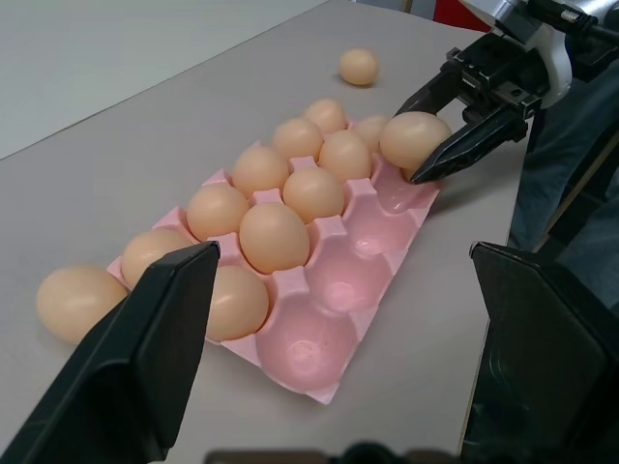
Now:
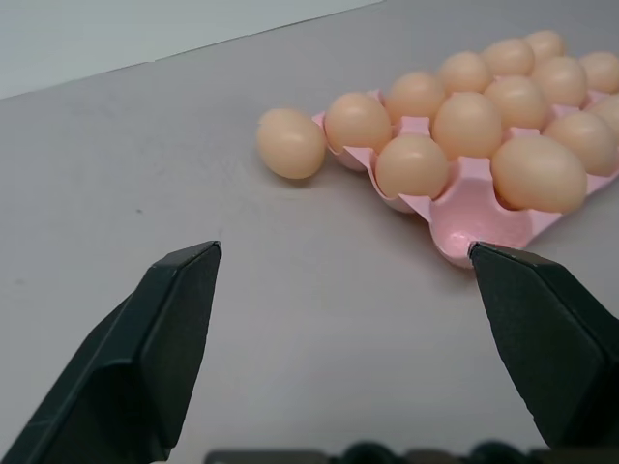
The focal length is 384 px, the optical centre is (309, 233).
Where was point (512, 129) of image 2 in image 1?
[316, 221]
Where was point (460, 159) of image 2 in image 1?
[275, 274]
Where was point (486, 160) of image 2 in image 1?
[300, 269]
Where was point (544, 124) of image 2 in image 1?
[343, 207]
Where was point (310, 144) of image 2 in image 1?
[111, 304]
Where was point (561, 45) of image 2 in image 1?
[341, 110]
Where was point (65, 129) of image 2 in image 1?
out of view
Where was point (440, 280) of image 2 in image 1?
[290, 409]
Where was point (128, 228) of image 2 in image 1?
out of view
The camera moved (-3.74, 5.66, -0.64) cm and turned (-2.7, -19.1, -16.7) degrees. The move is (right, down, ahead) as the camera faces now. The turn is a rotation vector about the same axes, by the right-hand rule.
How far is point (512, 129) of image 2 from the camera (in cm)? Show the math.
In image 1: (316, 221)
Lens distortion: small
Corrected for the turn = (316, 221) rotated by (2.7, 19.1, 16.7) degrees = (454, 224)
Disparity in y = 224 - 129 = 95 px
Pixels from centre = 224 - 233 = -9 px
Depth = (focal length * move down - pixels from centre * move ahead) / disparity = (384 * 5.66 - (-9) * (-0.64)) / 95 = (2173.44 - 5.76) / 95 = 2167.68 / 95 = 22.8 cm
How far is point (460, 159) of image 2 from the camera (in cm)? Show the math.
In image 1: (275, 274)
Lens distortion: small
Corrected for the turn = (275, 274) rotated by (2.7, 19.1, 16.7) degrees = (395, 264)
Disparity in y = 264 - 159 = 105 px
Pixels from centre = 264 - 233 = 31 px
Depth = (focal length * move down - pixels from centre * move ahead) / disparity = (384 * 5.66 - 31 * (-0.64)) / 105 = (2173.44 - (-19.84)) / 105 = 2193.28 / 105 = 20.9 cm
